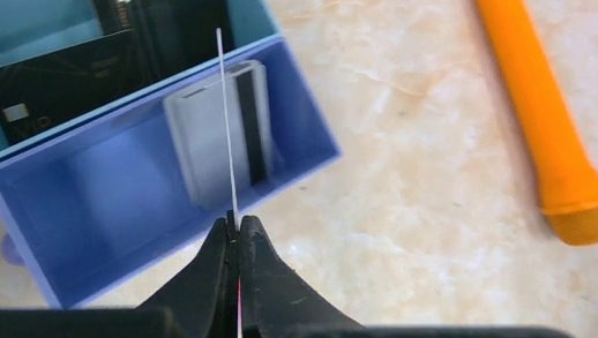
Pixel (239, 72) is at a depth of 26.8 cm.
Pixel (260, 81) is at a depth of 27.9 cm.
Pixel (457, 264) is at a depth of 39.1 cm.
